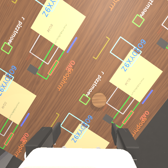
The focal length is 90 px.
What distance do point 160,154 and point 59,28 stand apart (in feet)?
5.25

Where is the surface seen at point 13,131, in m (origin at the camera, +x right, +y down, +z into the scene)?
(-0.310, 0.212, 0.445)

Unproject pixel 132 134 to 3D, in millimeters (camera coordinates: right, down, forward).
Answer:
(218, 225, 394)

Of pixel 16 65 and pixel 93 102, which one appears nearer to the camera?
pixel 93 102

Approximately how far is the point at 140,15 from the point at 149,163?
1.53 meters

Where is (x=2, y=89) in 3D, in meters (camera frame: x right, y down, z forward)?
(-0.342, 0.025, 0.430)

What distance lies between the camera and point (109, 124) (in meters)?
0.40

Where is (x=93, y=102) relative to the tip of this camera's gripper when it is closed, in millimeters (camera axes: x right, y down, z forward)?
(36, -3, 210)

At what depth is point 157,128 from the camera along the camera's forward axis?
100.3 cm

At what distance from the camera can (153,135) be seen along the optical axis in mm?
1015

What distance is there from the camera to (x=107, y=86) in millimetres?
384

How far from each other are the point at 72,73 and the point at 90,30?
0.616 feet

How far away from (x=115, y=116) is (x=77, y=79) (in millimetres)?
229

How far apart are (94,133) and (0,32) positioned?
573 millimetres

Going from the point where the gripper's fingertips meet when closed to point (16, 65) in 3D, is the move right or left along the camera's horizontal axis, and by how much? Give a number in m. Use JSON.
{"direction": "left", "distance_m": 0.280}

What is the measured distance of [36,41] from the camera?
39.5 cm

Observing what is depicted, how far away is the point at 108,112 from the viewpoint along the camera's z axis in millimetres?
395

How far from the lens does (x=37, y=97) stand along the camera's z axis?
1.374 feet

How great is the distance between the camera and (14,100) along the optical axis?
16.93 inches

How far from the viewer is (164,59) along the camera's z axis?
0.35 m

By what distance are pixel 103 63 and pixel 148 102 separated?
253 mm
